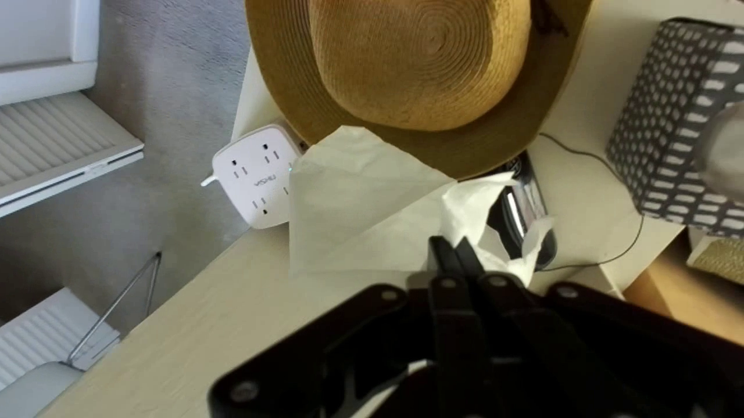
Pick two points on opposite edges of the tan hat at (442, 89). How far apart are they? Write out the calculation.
True size ≈ 25.7 cm
Edge pixels: (268, 89), (560, 89)
Size in the image = 560 - 268 = 292 px
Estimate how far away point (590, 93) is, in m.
0.37
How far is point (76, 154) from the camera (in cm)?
116.0
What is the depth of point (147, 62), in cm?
121.8
